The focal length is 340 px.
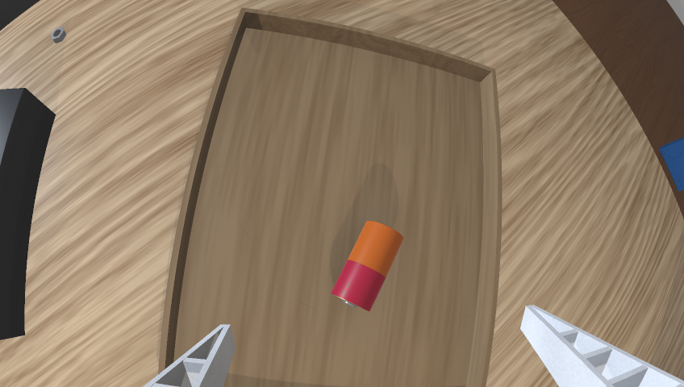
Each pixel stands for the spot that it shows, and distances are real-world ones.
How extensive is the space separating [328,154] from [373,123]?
0.135 feet

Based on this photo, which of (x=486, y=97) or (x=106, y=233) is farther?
(x=486, y=97)

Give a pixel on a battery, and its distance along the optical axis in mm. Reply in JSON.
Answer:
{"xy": [368, 265], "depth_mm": 194}

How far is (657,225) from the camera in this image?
0.983ft

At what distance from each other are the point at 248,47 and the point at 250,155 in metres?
0.088

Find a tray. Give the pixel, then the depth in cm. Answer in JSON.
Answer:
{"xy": [308, 193], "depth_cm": 22.3}

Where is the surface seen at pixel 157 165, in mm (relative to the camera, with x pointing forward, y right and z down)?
(210, -125, -19)

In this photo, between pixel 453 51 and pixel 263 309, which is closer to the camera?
pixel 263 309

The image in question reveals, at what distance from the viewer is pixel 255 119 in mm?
228

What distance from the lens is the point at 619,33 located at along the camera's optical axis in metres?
1.422

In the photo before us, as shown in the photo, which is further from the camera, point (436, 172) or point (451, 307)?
point (436, 172)

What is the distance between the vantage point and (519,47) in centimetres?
30.3

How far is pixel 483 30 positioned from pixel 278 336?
0.324 m

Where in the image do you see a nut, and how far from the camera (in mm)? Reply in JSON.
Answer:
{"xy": [58, 35], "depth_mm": 213}

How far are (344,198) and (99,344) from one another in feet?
0.646

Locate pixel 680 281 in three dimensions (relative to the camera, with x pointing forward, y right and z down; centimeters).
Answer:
(29.4, 45.7, 11.9)

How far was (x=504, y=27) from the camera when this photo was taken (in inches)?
12.04

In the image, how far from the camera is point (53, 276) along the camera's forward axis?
0.177 m

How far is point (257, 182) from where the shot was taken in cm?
21.8

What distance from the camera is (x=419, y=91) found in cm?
25.8
